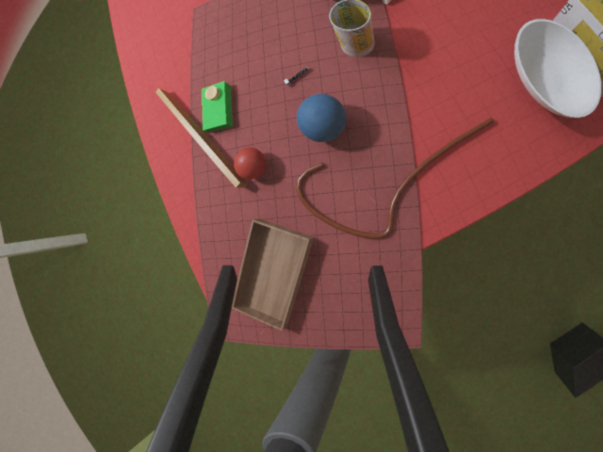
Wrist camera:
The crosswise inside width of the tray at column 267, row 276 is 0.071 metres.
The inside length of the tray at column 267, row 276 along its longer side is 0.120 metres.
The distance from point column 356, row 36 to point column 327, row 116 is 0.101 metres.
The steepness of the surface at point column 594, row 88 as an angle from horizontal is 73 degrees.
